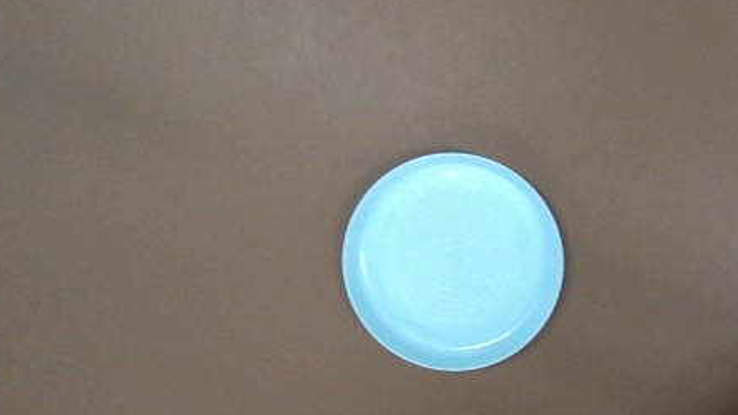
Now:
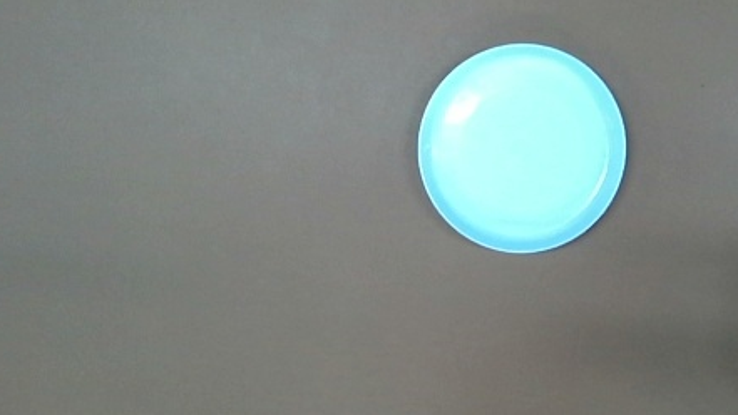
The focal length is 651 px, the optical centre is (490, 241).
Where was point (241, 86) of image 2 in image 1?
[186, 103]
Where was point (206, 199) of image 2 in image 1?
[114, 207]
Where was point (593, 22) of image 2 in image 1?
[565, 157]
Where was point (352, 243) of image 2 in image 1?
[253, 299]
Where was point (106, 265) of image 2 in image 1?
out of view
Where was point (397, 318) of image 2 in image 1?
[276, 389]
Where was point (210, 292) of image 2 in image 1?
[89, 301]
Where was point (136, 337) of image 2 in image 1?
out of view
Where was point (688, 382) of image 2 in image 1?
out of view
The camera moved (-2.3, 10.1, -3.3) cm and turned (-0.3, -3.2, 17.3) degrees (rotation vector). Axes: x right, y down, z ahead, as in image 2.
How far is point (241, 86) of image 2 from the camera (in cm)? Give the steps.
Match in image 1: (186, 103)
Lens distortion: small
Corrected for the turn = (186, 103) rotated by (0.3, 3.2, -17.3) degrees = (202, 192)
Parallax in y = 192 - 86 = 106 px
Pixels from centre = 192 - 241 = -49 px
Depth = (focal length · move down - pixels from centre · move ahead) / parallax = (651 · 10.1 - (-49) · (-3.3)) / 106 = (6575.1 - 161.7) / 106 = 6413.4 / 106 = 60.5 cm
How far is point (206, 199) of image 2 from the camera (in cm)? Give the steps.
Match in image 1: (114, 207)
Lens distortion: small
Corrected for the turn = (114, 207) rotated by (0.3, 3.2, -17.3) degrees = (167, 309)
Parallax in y = 309 - 199 = 110 px
Pixels from centre = 309 - 241 = 68 px
Depth = (focal length · move down - pixels from centre · move ahead) / parallax = (651 · 10.1 - 68 · (-3.3)) / 110 = (6575.1 - (-224.4)) / 110 = 6799.5 / 110 = 61.8 cm
